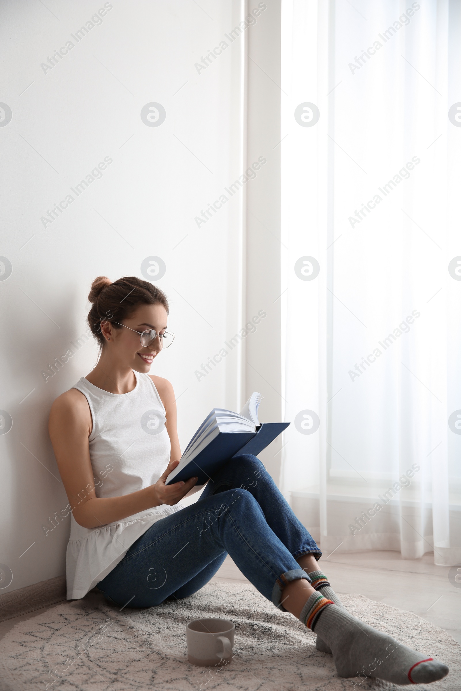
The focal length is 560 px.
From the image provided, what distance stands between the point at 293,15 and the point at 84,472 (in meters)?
2.03

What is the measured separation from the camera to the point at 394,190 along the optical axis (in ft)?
7.05

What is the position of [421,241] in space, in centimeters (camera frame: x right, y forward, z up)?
(71, 208, 38)

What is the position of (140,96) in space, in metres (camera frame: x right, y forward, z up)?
(-0.29, 1.79, 0.80)

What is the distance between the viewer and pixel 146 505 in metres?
1.24

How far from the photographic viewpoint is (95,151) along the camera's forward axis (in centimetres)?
160

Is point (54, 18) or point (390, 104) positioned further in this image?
point (390, 104)

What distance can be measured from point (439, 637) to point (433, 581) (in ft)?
1.75

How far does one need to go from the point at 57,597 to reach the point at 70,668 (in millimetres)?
381

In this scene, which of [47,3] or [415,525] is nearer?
[47,3]

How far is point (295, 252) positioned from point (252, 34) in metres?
1.00

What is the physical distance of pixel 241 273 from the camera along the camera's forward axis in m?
2.43

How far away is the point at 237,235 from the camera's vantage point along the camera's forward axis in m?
2.40

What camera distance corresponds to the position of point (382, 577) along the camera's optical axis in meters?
1.82

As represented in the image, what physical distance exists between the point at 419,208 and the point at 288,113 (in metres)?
0.71

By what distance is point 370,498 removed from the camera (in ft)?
7.00

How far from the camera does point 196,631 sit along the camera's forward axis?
43.1 inches

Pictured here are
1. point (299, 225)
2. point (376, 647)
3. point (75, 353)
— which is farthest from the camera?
point (299, 225)

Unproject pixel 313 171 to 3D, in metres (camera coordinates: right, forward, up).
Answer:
(0.34, 2.29, 0.71)

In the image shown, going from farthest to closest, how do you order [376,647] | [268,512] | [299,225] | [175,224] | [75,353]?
[299,225] > [175,224] > [75,353] > [268,512] > [376,647]

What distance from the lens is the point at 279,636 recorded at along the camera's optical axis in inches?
49.6

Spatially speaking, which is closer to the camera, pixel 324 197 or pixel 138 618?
pixel 138 618

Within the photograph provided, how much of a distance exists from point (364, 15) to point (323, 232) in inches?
34.1
